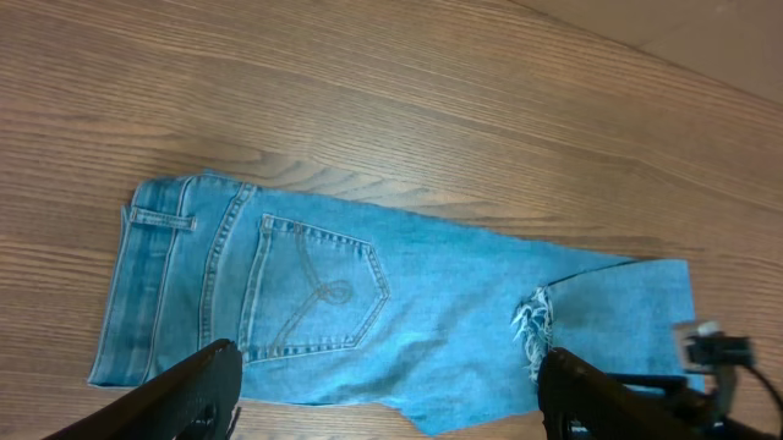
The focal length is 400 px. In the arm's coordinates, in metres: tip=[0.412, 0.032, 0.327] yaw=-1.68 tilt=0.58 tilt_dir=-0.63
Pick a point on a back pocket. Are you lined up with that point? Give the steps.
Back pocket: pixel (316, 293)
Spot straight below the gripper: (291, 263)
Gap right in the image ~ 0.026 m
Gap up in the image ~ -0.032 m
Image right, in the arm's axes = (cos(yaw), sin(yaw)) = (cos(-1.68), sin(-1.68)) = (-0.109, -0.994)
Image up, in the arm's axes = (-sin(yaw), cos(yaw)) = (0.994, -0.109)
Move = gap right * image right + gap up * image up = 0.026 * (-0.109, -0.994) + (-0.032) * (0.994, -0.109) = (-0.035, -0.022) m
Target = tip + move = (0.412, 0.032) + (-0.035, -0.022) = (0.377, 0.010) m
Length of the move = sqrt((-0.035)**2 + (-0.022)**2) = 0.041 m
Lined up (within 0.02 m)? 0.041 >= 0.02, so no
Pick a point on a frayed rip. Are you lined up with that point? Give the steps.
Frayed rip: pixel (534, 311)
Spot straight below the gripper: (291, 263)
Gap right in the image ~ 0.295 m
Gap up in the image ~ -0.062 m
Image right, in the arm's axes = (cos(yaw), sin(yaw)) = (cos(-1.68), sin(-1.68)) = (-0.109, -0.994)
Image up, in the arm's axes = (-sin(yaw), cos(yaw)) = (0.994, -0.109)
Move = gap right * image right + gap up * image up = 0.295 * (-0.109, -0.994) + (-0.062) * (0.994, -0.109) = (-0.094, -0.286) m
Target = tip + move = (0.412, 0.032) + (-0.094, -0.286) = (0.318, -0.254) m
Length of the move = sqrt((-0.094)**2 + (-0.286)**2) = 0.301 m
Lined up (within 0.02 m)? 0.301 >= 0.02, so no
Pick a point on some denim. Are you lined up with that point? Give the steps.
Denim: pixel (393, 307)
Spot straight below the gripper: (291, 263)
Gap right in the image ~ 0.111 m
Gap up in the image ~ -0.050 m
Image right, in the arm's axes = (cos(yaw), sin(yaw)) = (cos(-1.68), sin(-1.68)) = (-0.109, -0.994)
Image up, in the arm's axes = (-sin(yaw), cos(yaw)) = (0.994, -0.109)
Move = gap right * image right + gap up * image up = 0.111 * (-0.109, -0.994) + (-0.050) * (0.994, -0.109) = (-0.062, -0.105) m
Target = tip + move = (0.412, 0.032) + (-0.062, -0.105) = (0.350, -0.073) m
Length of the move = sqrt((-0.062)**2 + (-0.105)**2) = 0.122 m
Lined up (within 0.02 m)? 0.122 >= 0.02, so no
